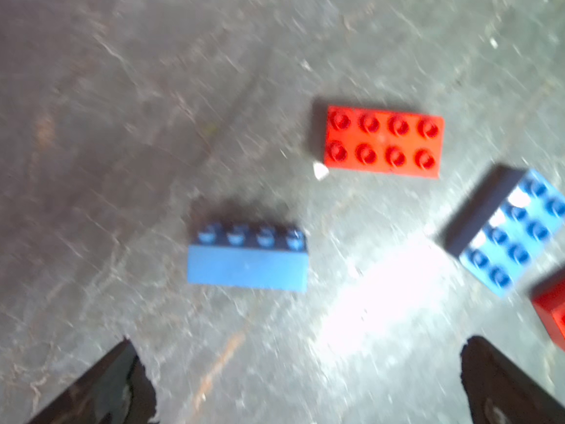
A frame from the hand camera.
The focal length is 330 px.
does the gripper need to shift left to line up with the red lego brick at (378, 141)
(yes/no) no
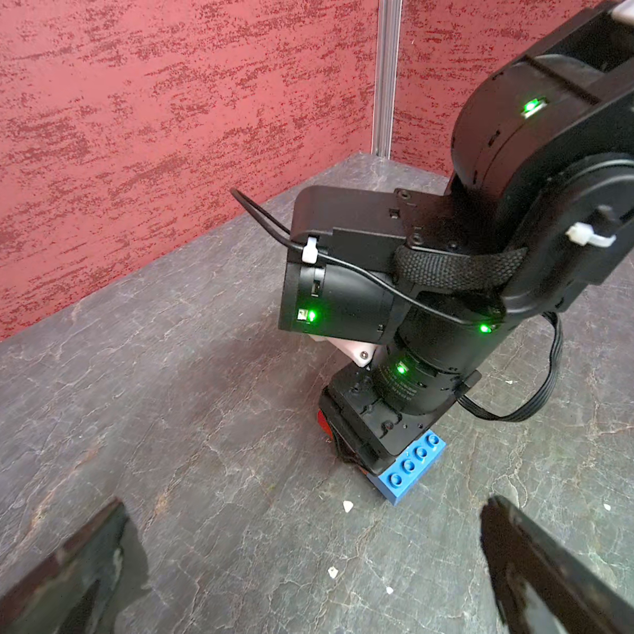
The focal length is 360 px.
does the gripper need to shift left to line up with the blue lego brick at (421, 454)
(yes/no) no
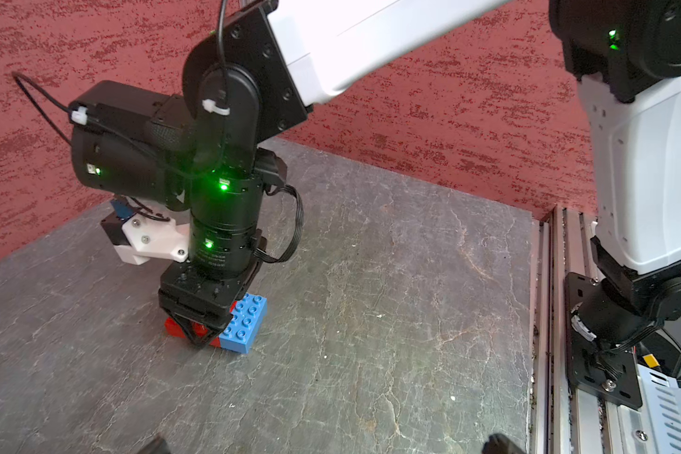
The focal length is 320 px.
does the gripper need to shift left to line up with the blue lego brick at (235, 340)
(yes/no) yes
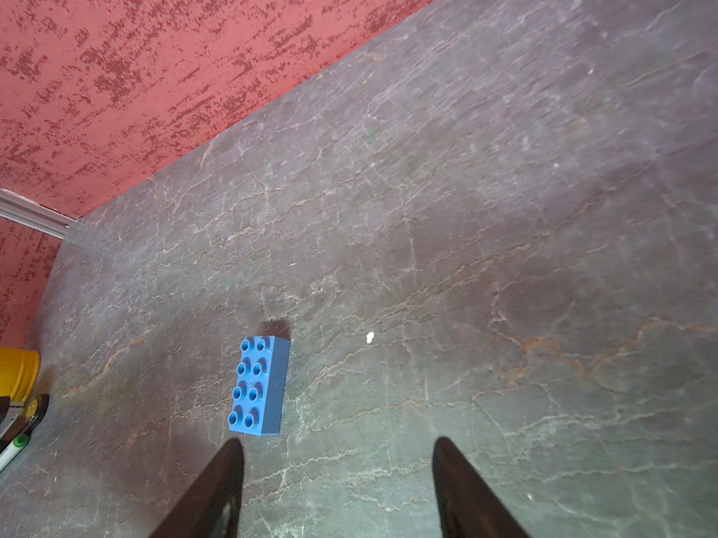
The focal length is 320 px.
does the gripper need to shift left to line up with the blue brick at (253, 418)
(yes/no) yes
